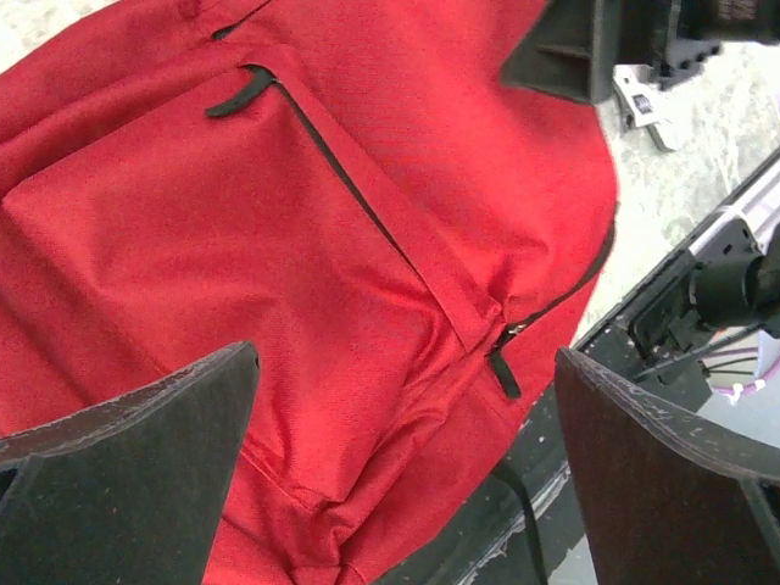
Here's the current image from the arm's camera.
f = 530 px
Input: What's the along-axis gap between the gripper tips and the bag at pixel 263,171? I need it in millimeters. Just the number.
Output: 162
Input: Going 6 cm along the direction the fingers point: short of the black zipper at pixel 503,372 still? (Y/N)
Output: Y
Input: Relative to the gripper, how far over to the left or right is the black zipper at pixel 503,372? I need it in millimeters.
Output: right: 61
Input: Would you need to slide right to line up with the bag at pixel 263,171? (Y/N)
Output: N
